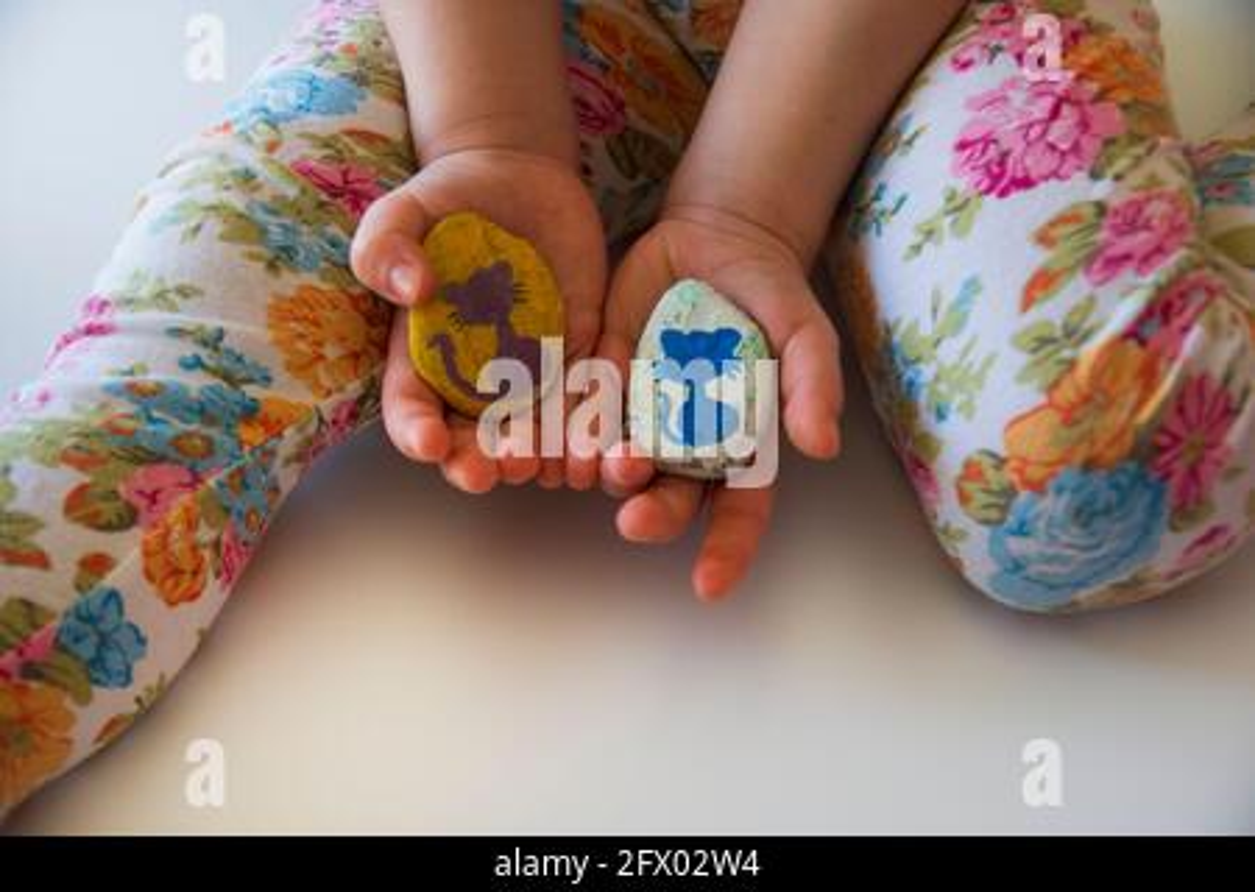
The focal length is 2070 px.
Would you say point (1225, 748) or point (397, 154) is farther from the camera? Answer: Point (397, 154) is more distant.
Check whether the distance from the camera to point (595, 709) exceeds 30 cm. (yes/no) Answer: Yes.
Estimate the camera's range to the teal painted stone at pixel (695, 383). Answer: Somewhere near 60.3 cm.
